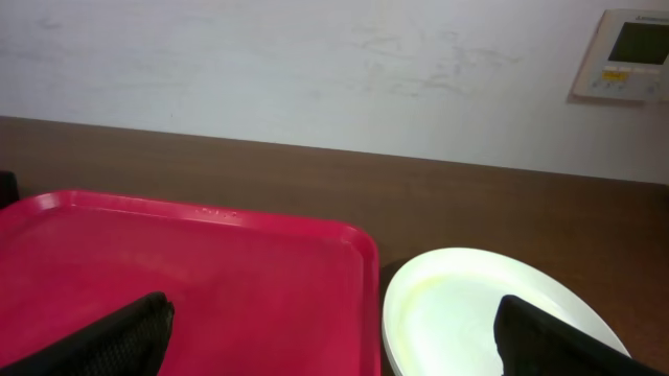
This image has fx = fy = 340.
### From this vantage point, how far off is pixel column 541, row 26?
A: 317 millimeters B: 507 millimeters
B

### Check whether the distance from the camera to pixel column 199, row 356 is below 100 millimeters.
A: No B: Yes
A

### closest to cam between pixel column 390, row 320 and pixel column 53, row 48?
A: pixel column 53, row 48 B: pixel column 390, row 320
B

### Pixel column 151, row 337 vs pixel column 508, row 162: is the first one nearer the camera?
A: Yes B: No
A

